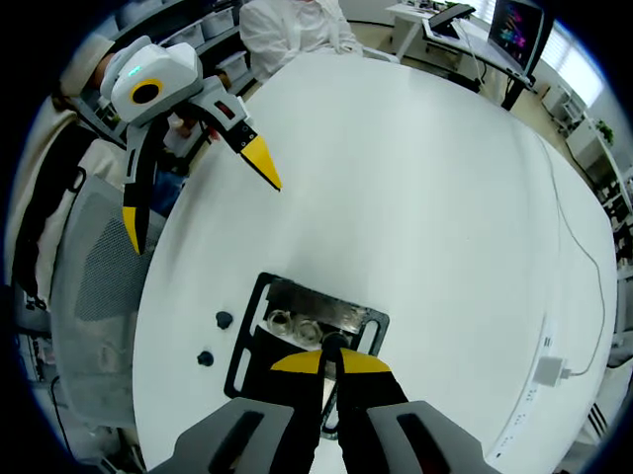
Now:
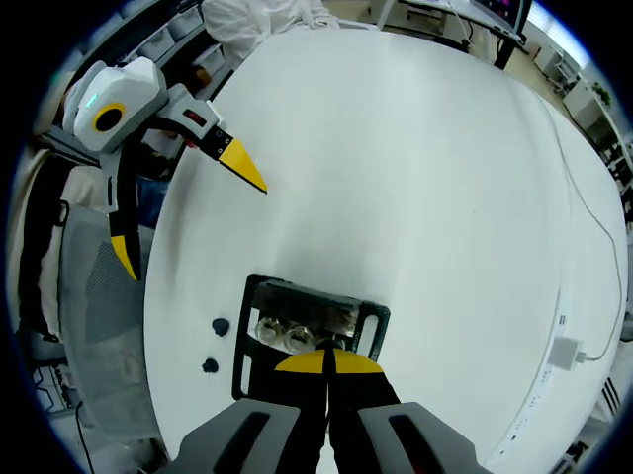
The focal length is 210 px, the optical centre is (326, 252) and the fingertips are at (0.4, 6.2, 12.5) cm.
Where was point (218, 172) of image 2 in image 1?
[237, 170]
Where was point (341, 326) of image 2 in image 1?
[348, 323]
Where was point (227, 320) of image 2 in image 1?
[230, 315]
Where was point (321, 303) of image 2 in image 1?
[330, 301]
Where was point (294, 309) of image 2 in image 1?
[304, 302]
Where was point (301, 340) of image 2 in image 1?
[309, 334]
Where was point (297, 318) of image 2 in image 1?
[306, 312]
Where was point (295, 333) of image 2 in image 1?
[303, 326]
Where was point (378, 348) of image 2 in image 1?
[376, 351]
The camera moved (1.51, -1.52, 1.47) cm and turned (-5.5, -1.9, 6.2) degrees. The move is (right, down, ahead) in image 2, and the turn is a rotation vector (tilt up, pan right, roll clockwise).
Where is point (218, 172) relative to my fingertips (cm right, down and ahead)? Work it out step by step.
In image 1: (237, 170)
Lens distortion: too large to triangulate
Depth ≈ 21.9 cm
Right of the camera ≈ -13.3 cm
Down from the camera ≈ -9.8 cm
From the fingertips = (right, down, depth) − fingertips = (-13.3, -9.8, 21.9) − (0.4, 6.2, 12.5) = (-13.7, -16.0, 9.4) cm
Between the fingers? no
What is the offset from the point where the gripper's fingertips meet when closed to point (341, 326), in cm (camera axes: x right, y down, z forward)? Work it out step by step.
In image 1: (348, 323)
Lens distortion: small
Corrected for the turn = (348, 323) rotated by (5.5, 1.9, -6.2) degrees = (361, 298)
Parallax in y = 298 − 326 = -28 px
Pixels from centre = 298 − 252 = 46 px
Depth = (focal length × move down − pixels from centre × move ahead) / parallax = (210 × (-1.52) − 46 × 1.47) / (-28) = (-319.2 − 67.62) / (-28) = -386.82 / (-28) = 13.8 cm
Right of the camera ≈ 1.0 cm
Down from the camera ≈ 5.1 cm
From the fingertips = (right, down, depth) − fingertips = (1.0, 5.1, 13.8) − (0.4, 6.2, 12.5) = (0.6, -1.1, 1.3) cm
Between the fingers? maybe
